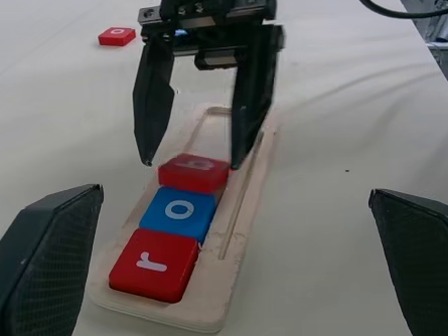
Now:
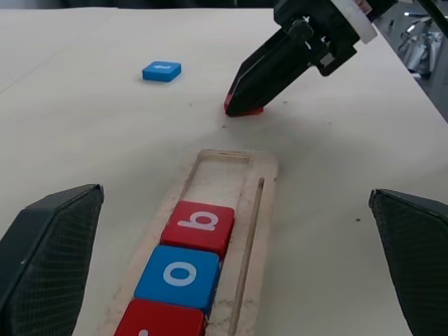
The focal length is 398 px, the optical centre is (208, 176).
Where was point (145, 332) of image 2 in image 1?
[146, 253]
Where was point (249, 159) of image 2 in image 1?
hidden
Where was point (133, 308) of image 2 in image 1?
[137, 235]
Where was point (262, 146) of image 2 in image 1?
hidden
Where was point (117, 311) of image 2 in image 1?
[124, 238]
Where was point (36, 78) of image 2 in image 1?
[58, 42]
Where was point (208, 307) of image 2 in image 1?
[202, 237]
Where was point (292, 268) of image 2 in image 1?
[282, 209]
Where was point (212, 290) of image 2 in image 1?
[207, 223]
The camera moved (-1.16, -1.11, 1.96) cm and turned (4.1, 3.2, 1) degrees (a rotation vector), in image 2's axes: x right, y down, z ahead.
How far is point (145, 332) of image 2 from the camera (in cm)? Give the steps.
Same point in image 1: (146, 253)
Lens distortion: small
With the camera's turn undone = (146, 253) rotated by (-4.1, -3.2, -1) degrees = (123, 285)
Disparity in y = 285 - 332 = -47 px
Pixels from centre = 285 - 176 = 109 px
Depth = (focal length * move down - pixels from centre * move ahead) / disparity = (398 * (-1.11) - 109 * 1.96) / (-47) = (-441.78 - 213.64) / (-47) = -655.42 / (-47) = 13.9 cm
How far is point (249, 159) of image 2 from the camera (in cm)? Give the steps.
Same point in image 1: hidden, so can't triangulate
Depth ≈ 24.7 cm
